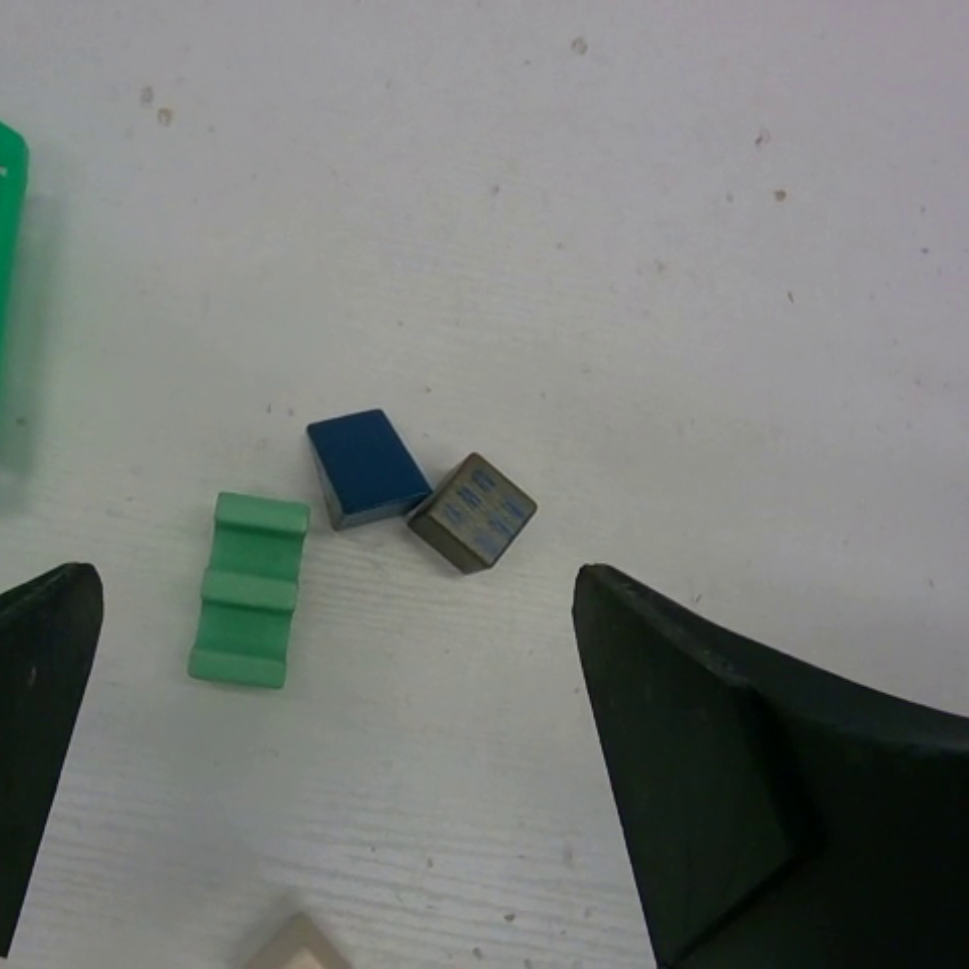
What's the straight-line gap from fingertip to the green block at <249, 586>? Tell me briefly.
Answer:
Distance is 105 millimeters.
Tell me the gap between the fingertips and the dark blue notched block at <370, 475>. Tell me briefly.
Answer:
Estimated at 117 millimeters.
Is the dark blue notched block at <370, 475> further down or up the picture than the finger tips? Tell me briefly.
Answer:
In the picture, the dark blue notched block at <370, 475> appears further up.
